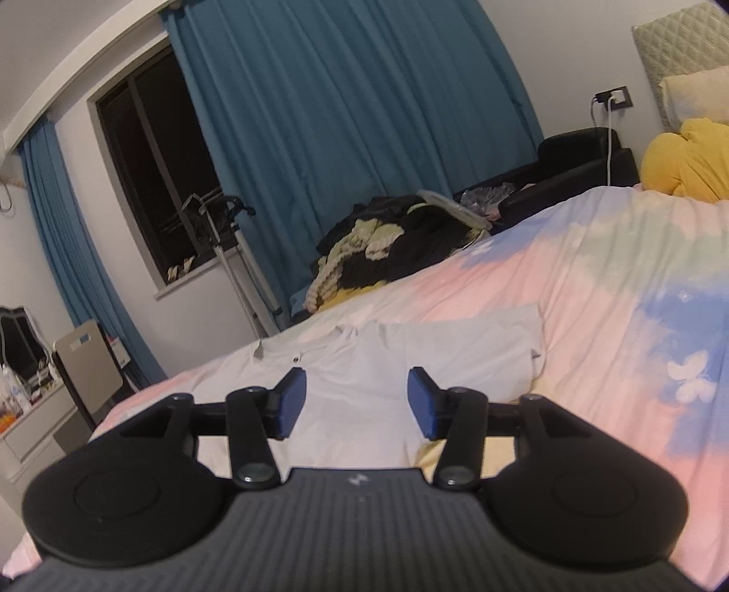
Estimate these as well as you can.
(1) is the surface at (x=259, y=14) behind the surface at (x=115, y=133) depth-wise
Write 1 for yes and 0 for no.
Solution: 0
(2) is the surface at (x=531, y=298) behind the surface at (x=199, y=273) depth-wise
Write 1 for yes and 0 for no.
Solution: 0
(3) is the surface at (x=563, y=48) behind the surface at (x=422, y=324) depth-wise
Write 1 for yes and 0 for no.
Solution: 1
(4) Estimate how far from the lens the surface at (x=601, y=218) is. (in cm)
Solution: 50.9
